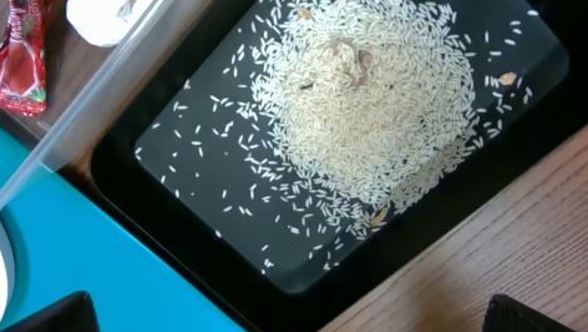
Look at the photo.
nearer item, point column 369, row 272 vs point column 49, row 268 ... Point column 369, row 272
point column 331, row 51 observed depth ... 25 centimetres
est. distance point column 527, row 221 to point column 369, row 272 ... 11 centimetres
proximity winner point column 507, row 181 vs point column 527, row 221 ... Point column 507, row 181
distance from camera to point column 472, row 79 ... 25 centimetres
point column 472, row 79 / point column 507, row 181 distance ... 7 centimetres
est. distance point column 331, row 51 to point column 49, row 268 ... 28 centimetres
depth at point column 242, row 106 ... 27 centimetres
